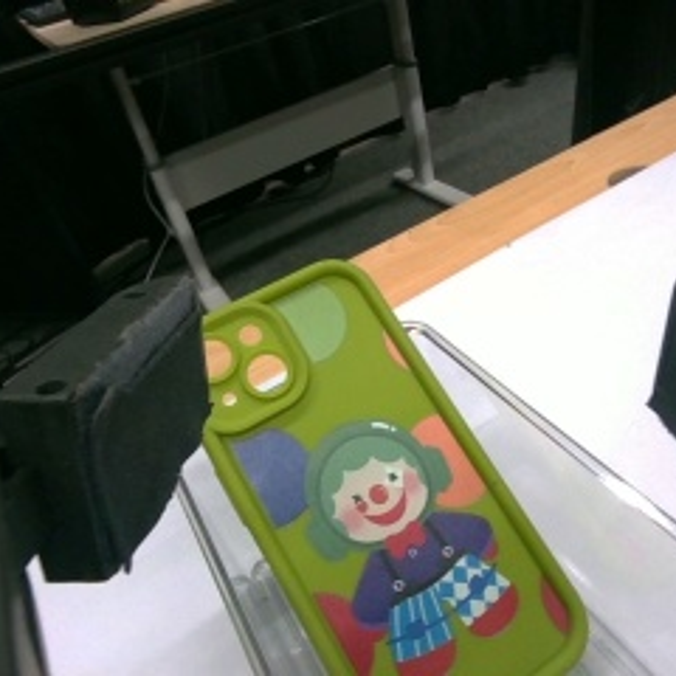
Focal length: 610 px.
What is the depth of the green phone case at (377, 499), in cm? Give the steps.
Physical size ≈ 7.2 cm
Edge pixels: (274, 565), (474, 438)
Size in pixels = √((474 - 274)² + (565 - 438)²) = 237 px
Distance from the camera = focal length · physical size / size in pixels = 610 · 7.2 / 237 = 18.5 cm
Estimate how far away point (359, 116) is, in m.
1.786
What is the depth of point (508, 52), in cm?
241.3
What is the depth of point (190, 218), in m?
1.931
